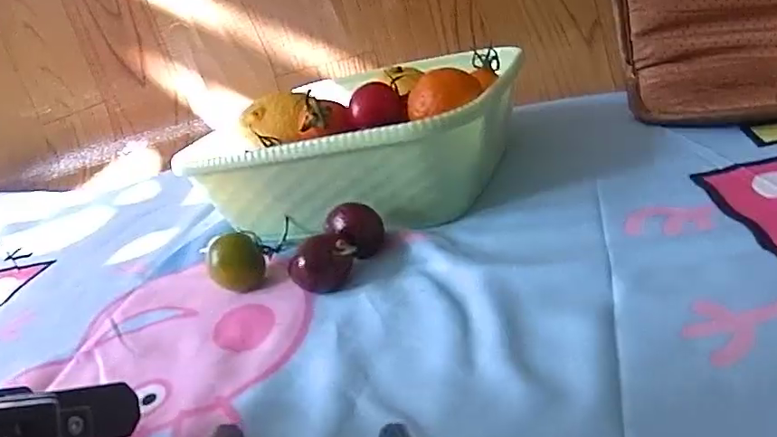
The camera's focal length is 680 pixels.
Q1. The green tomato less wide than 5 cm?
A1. Yes.

